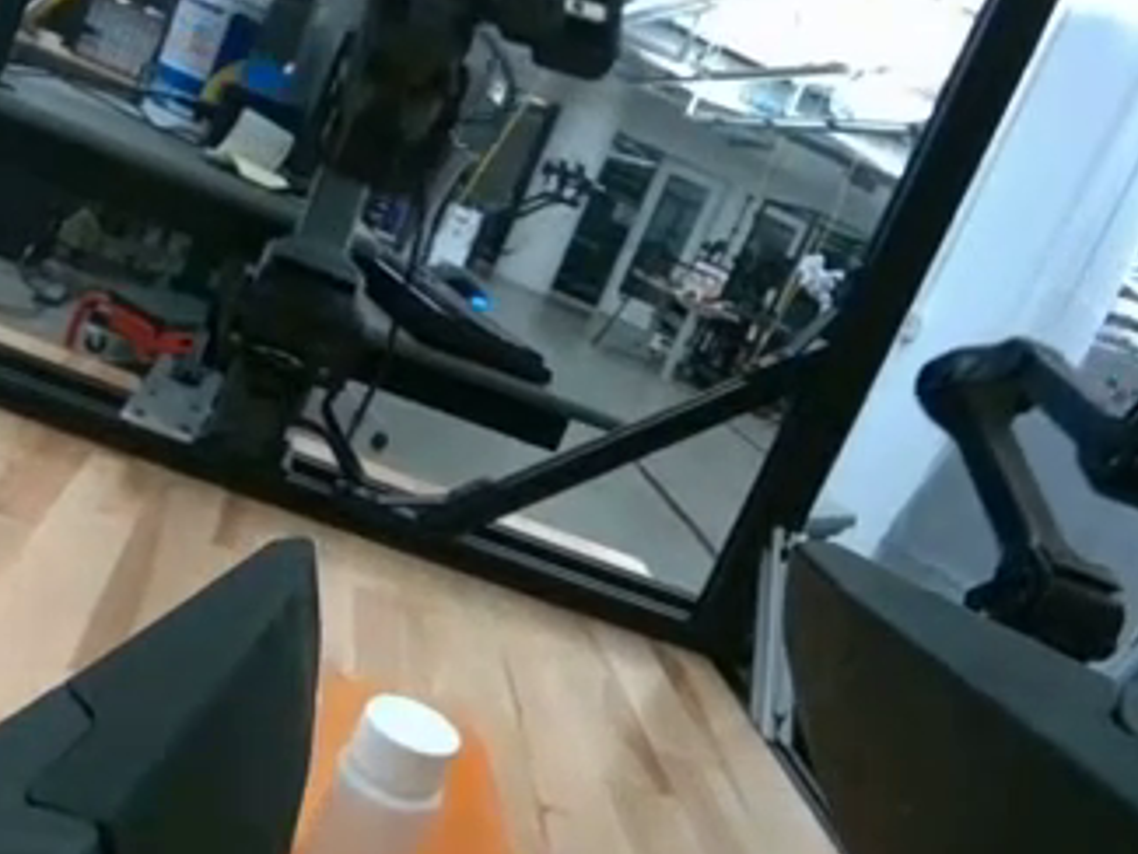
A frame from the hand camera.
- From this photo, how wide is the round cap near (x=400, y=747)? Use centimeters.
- 3.3 cm.
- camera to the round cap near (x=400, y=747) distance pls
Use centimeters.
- 39.1 cm.
